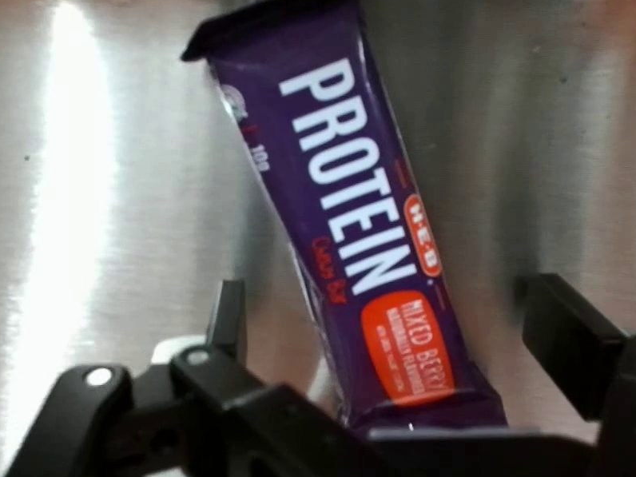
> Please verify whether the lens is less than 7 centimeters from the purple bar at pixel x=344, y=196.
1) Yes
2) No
2) No
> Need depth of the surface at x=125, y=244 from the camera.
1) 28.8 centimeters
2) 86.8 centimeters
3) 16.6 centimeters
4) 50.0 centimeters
3) 16.6 centimeters
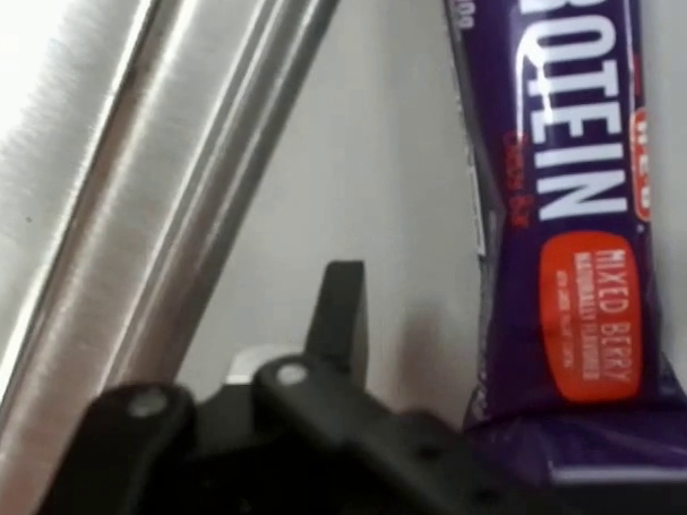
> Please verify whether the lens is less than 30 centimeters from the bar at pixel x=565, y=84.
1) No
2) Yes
2) Yes
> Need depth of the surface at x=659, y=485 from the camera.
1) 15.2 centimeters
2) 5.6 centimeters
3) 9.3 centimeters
3) 9.3 centimeters
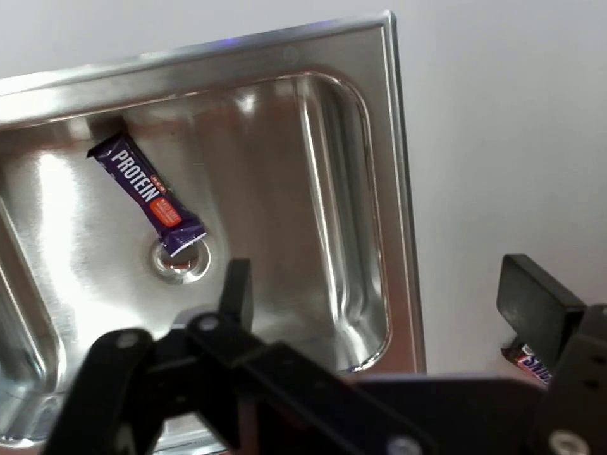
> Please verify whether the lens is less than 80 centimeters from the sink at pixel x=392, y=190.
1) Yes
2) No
1) Yes
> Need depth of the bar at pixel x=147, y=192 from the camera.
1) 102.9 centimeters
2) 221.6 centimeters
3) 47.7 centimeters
3) 47.7 centimeters
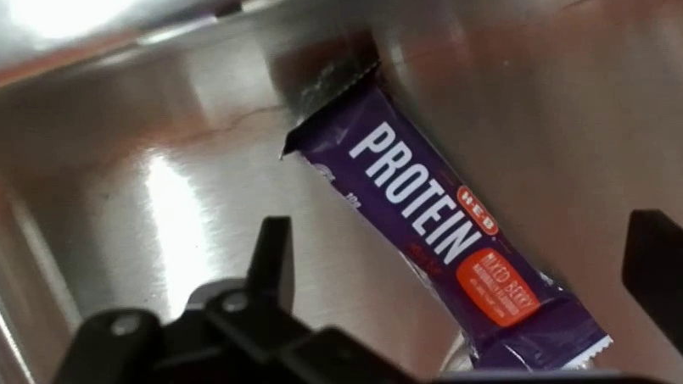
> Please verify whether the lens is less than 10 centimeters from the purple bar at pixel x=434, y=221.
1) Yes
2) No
2) No
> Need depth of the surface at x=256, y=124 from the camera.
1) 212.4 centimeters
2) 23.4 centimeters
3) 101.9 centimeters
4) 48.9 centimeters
2) 23.4 centimeters
